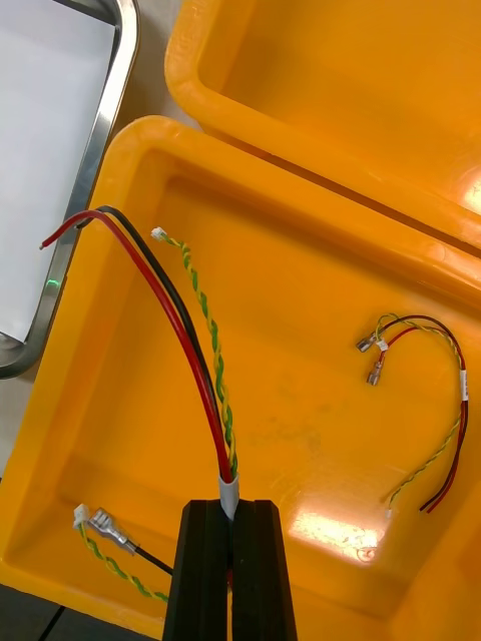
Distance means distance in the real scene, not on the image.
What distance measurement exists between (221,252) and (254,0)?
0.149m

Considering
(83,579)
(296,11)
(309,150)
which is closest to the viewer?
(309,150)

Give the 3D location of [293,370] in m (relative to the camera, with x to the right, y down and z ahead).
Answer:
(0.044, 0.036, 0.284)

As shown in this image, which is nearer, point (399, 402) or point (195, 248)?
point (195, 248)

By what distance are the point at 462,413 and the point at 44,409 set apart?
11.15 inches

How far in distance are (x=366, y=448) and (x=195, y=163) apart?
23.4 cm

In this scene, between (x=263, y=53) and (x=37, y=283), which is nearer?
(x=263, y=53)

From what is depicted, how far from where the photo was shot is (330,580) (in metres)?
0.326

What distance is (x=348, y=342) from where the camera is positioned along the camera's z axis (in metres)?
0.278

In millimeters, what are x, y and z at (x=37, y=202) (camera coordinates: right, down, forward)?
(-128, -78, 259)

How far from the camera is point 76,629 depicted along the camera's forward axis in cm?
40.3

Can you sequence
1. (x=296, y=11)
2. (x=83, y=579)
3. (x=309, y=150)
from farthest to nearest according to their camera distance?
(x=83, y=579)
(x=296, y=11)
(x=309, y=150)

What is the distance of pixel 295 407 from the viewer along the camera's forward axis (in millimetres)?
290

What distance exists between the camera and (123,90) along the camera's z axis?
8.56 inches

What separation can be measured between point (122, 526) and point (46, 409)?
5.82 inches

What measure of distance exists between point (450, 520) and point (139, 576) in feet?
0.802

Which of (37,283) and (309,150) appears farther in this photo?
(37,283)

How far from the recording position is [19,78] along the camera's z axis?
243 mm

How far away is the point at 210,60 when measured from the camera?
19.8 cm

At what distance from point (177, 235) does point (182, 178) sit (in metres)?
0.037

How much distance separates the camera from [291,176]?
0.193 meters

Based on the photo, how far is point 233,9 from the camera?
19.9 cm

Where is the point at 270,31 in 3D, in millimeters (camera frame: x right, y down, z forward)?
(23, -174, 235)
